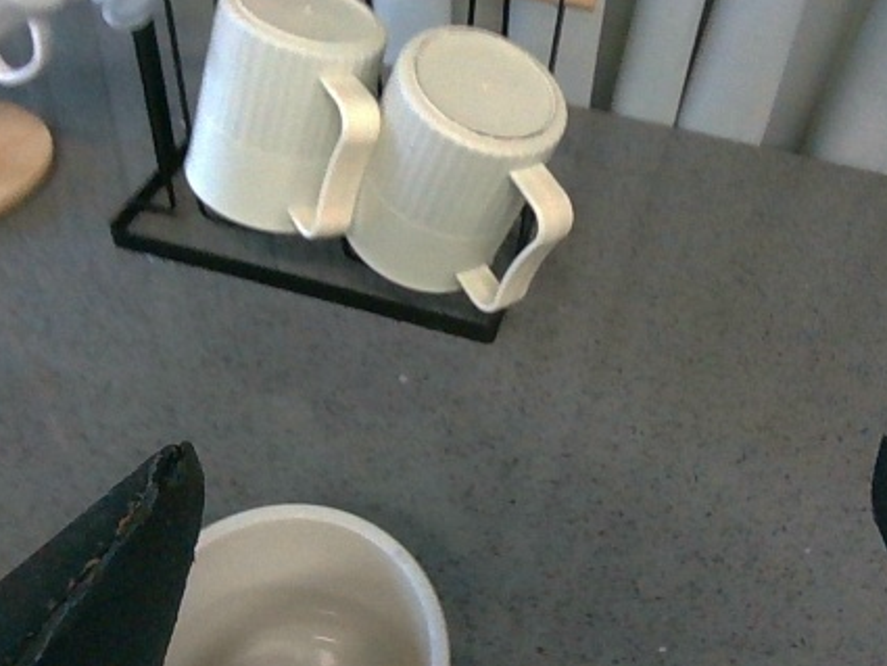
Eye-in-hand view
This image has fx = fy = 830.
TCP advance needed to reach the small white mug located at column 284, row 136 (millimetres): 282
forward fingertip travel left to the black rack located at column 168, row 226 (millimetres): 372
the small white mug located at column 284, row 136 left/right of gripper: left
